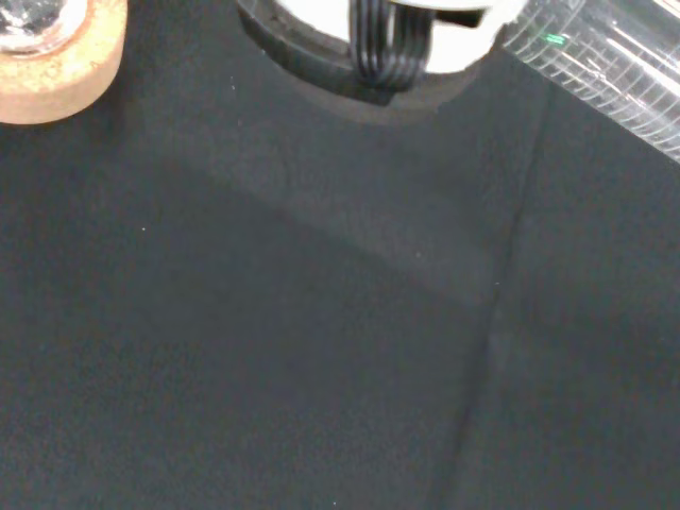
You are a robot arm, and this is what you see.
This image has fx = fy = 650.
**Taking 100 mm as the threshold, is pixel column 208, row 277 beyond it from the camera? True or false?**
True.

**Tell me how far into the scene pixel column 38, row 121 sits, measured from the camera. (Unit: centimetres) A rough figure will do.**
25 cm.

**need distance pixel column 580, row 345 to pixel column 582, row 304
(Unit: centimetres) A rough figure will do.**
2 cm.

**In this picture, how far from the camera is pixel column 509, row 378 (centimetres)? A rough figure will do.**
32 cm.

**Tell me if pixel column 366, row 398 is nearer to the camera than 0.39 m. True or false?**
True.

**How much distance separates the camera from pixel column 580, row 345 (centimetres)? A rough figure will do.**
34 cm.

